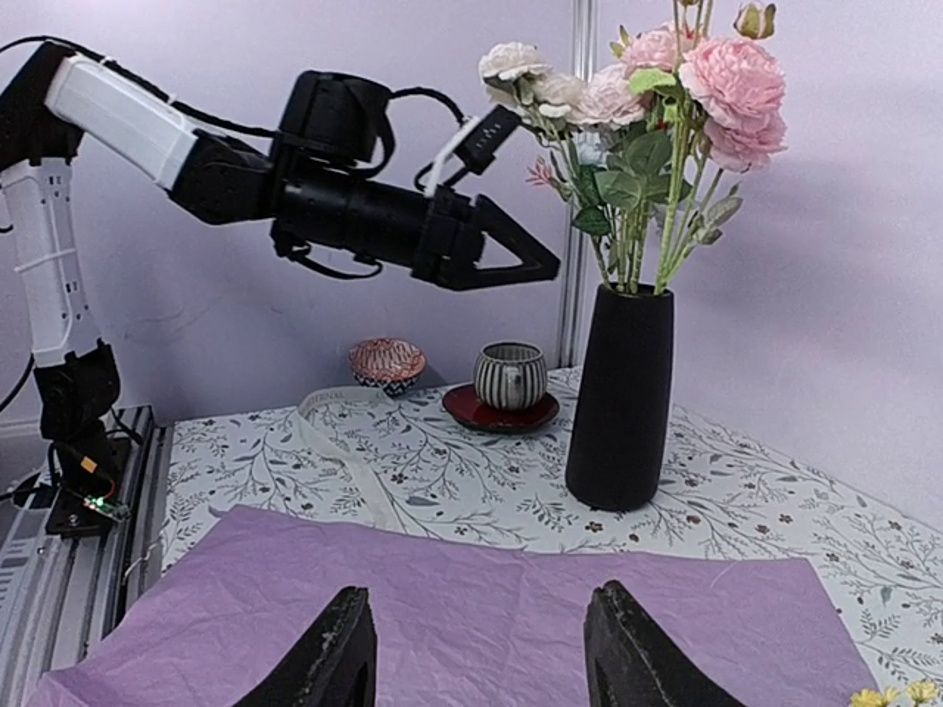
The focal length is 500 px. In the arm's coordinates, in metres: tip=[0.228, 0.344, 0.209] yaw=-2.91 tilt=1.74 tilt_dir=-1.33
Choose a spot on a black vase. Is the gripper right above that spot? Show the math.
Black vase: pixel (621, 423)
Spot straight below the gripper: below the picture
Gap right in the picture ≈ 0.134 m
Gap up in the picture ≈ 0.332 m
Picture right, in the arm's axes = (cos(yaw), sin(yaw)) = (cos(-2.91), sin(-2.91)) = (-0.973, -0.230)
Picture up, in the arm's axes = (-sin(yaw), cos(yaw)) = (0.230, -0.973)
Move = gap right * picture right + gap up * picture up = 0.134 * (-0.973, -0.230) + 0.332 * (0.230, -0.973) = (-0.054, -0.354) m
Goal = tip + move = (0.228, 0.344) + (-0.054, -0.354) = (0.174, -0.010) m
Length of the move = sqrt((-0.054)^2 + (-0.354)^2) = 0.358 m
Lined up (within 0.02 m)? 0.358 >= 0.02, so no
